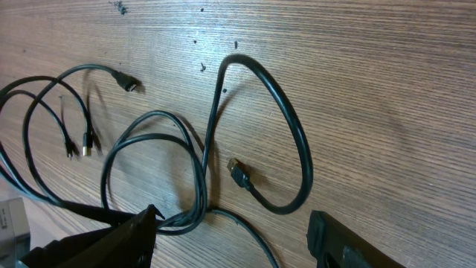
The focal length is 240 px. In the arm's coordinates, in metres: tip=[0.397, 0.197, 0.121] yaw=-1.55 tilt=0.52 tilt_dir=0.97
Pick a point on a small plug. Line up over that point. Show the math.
Small plug: pixel (128, 82)
Spot straight below the gripper: (298, 155)
Error right in the image ≈ -0.197 m
Error up in the image ≈ 0.068 m
Image right, in the arm's axes = (cos(yaw), sin(yaw)) = (cos(-1.55), sin(-1.55)) = (0.021, -1.000)
Image up, in the arm's axes = (-sin(yaw), cos(yaw)) = (1.000, 0.021)
Move = error right × image right + error up × image up = -0.197 × (0.021, -1.000) + 0.068 × (1.000, 0.021) = (0.064, 0.198) m
Target = tip + move = (0.397, 0.197) + (0.064, 0.198) = (0.461, 0.395) m
Length of the move = √(0.064² + 0.198²) = 0.208 m
Lined up before the move (within 0.02 m)? 0.208 ≥ 0.02, so no
